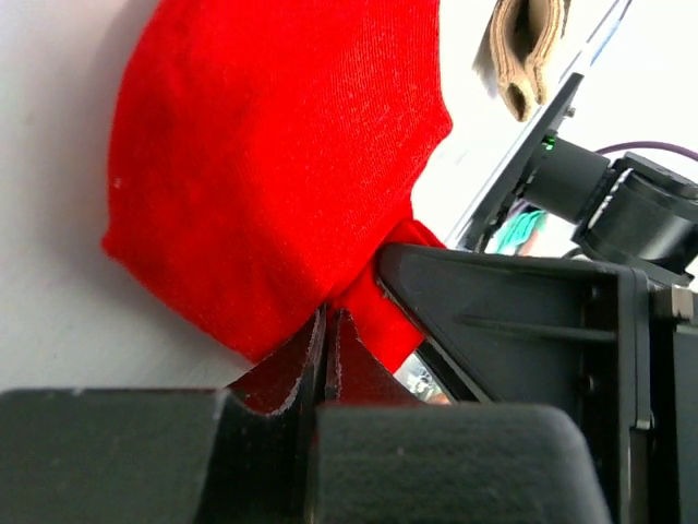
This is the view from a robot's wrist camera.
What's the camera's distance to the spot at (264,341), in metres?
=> 0.113 metres
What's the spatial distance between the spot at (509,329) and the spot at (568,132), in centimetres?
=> 66.4 centimetres
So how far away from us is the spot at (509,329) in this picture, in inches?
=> 5.6 inches
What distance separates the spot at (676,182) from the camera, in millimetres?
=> 317 millimetres
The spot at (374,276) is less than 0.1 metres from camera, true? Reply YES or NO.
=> NO
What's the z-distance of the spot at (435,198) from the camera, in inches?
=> 8.6 inches
